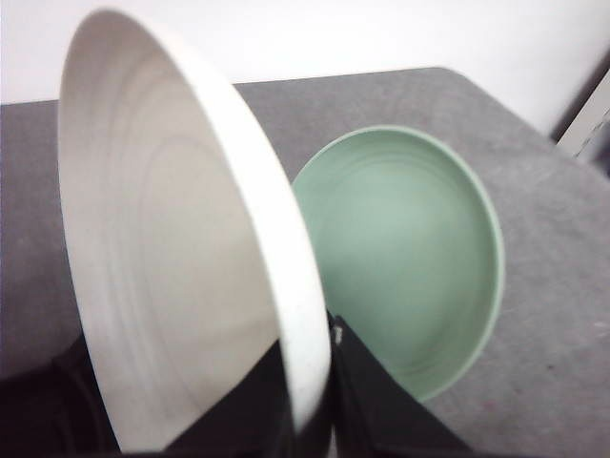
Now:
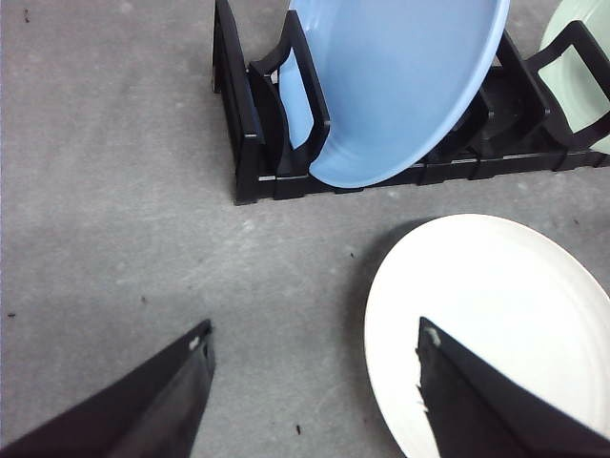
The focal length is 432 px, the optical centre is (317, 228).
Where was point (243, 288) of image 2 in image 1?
out of view
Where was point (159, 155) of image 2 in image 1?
out of view
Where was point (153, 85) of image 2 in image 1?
out of view
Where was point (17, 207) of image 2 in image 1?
out of view
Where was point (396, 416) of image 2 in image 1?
out of view
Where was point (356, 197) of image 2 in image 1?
out of view
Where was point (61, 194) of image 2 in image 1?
out of view
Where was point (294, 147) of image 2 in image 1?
out of view
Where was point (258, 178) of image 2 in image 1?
out of view
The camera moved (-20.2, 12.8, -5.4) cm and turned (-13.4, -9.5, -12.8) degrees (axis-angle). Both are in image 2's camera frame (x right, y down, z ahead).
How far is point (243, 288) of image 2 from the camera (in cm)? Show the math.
Same point in image 1: out of view, so can't triangulate
Estimated depth ≈ 29.5 cm
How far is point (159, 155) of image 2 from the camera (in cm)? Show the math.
Same point in image 1: out of view, so can't triangulate
Estimated depth ≈ 32.5 cm
